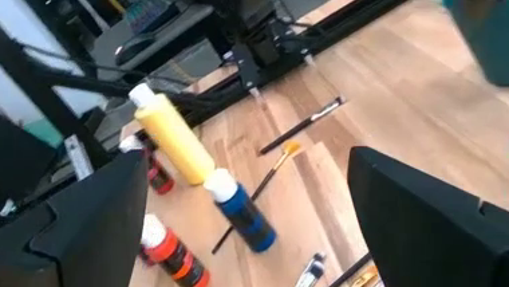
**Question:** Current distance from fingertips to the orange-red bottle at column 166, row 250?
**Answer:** 14.4 inches

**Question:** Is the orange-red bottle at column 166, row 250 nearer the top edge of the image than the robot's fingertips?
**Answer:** No

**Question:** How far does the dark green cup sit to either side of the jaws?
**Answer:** Right: 10.5 inches

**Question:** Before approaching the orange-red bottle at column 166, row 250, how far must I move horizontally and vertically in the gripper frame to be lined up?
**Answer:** Left: 2.3 inches and down: 9.9 inches

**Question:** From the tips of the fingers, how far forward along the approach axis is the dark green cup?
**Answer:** 12.2 inches

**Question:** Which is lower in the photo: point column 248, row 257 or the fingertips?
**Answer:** Point column 248, row 257

